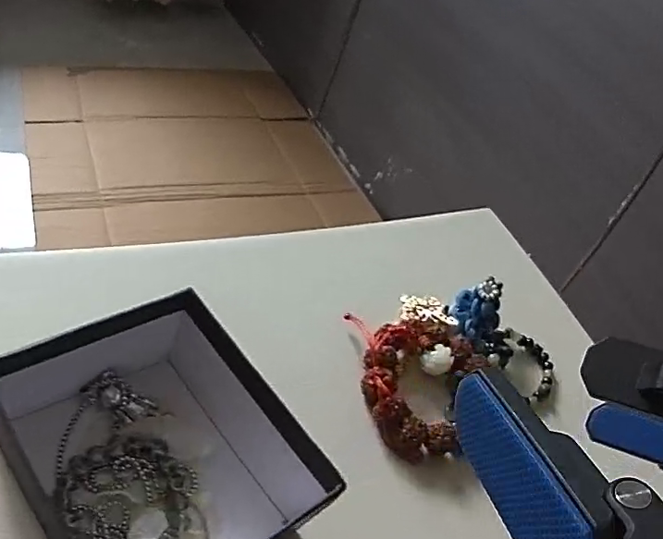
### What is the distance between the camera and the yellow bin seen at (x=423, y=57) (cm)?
Yellow bin not found.

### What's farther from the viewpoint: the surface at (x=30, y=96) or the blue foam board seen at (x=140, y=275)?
Not in view.

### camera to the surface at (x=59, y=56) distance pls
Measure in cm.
~121.4 centimetres.

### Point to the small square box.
(x=158, y=463)

